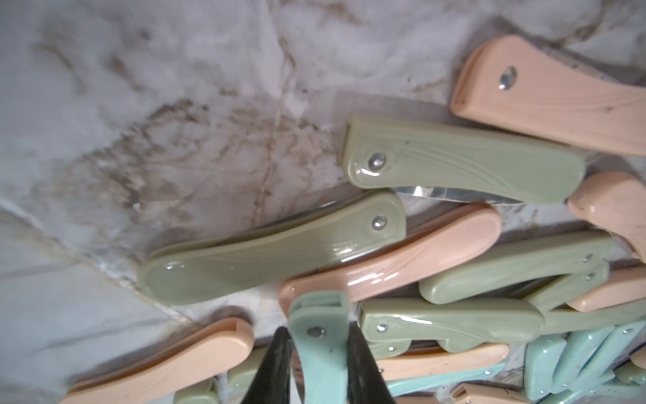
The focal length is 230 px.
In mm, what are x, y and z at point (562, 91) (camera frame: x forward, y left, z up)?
(71, -76, 35)

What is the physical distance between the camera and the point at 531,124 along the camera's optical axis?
74 mm

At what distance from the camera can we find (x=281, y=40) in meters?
0.06

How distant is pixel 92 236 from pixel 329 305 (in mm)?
85

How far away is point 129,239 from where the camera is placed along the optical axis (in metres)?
0.08

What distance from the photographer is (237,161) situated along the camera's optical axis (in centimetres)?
7.4

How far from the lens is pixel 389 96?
72 millimetres

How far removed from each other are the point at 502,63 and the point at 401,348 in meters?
0.13

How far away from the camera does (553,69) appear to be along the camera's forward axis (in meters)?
0.07

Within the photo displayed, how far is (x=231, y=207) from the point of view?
81 millimetres

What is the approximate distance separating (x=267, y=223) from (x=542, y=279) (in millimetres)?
153

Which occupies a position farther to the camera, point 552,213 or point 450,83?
point 552,213

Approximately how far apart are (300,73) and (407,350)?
148mm

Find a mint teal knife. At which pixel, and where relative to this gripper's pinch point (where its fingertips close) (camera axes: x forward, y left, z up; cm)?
[319,364], offset (-0.6, 0.0, -0.6)

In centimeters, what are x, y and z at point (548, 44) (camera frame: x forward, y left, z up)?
(7.3, -7.4, 5.0)

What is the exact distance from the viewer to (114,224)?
77 mm

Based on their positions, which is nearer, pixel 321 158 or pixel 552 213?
pixel 321 158
